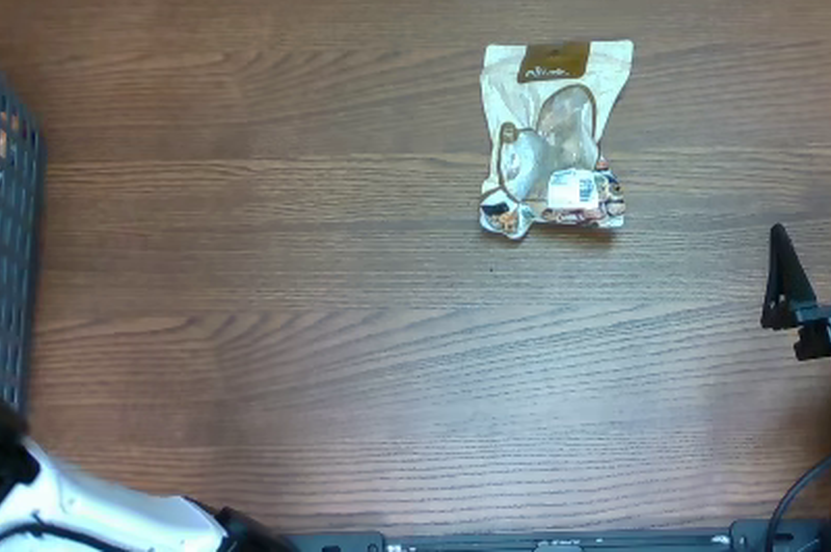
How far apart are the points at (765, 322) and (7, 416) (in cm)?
51.9
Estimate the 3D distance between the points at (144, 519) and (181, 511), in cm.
6.4
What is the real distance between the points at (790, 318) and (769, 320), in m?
0.040
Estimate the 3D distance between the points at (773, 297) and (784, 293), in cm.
4.3
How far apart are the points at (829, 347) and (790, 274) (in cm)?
6.1
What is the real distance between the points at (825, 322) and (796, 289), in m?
0.031
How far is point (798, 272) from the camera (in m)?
0.706
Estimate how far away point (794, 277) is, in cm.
70.3
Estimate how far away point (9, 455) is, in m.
0.497
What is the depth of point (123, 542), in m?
0.589
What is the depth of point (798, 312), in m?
0.684
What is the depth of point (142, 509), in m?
0.626
